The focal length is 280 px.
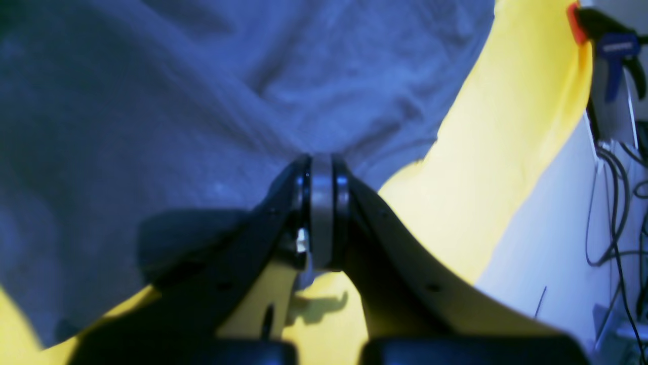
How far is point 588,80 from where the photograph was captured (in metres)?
0.399

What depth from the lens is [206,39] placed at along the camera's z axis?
16.2 centimetres

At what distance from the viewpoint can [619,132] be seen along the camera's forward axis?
462mm

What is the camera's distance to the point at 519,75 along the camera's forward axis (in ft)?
1.080

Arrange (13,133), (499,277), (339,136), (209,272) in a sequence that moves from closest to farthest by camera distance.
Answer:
(209,272)
(13,133)
(339,136)
(499,277)

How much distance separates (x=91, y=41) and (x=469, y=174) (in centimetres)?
32.3

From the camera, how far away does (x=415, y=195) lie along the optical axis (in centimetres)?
26.2

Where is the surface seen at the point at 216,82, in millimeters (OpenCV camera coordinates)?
(-63, -59, 163)

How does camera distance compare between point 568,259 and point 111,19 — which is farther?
point 568,259

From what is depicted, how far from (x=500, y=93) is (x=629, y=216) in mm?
568

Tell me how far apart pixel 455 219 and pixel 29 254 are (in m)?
0.326

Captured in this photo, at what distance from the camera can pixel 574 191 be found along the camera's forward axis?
0.444m

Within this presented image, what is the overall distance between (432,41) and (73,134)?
0.886ft

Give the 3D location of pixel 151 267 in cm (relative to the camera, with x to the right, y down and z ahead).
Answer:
(-9.2, 4.5, 14.7)

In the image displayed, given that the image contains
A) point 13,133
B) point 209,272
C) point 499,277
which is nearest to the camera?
point 209,272

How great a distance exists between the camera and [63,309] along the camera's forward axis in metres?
0.139

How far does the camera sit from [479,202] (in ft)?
1.029

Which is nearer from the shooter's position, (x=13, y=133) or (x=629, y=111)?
(x=13, y=133)

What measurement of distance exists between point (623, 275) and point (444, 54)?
2.440ft

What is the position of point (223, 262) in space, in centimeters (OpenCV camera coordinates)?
(-2.4, 1.9, 6.5)

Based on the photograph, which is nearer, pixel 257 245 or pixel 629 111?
pixel 257 245

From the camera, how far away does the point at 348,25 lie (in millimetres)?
208

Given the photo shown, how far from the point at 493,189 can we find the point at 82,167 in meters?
0.372
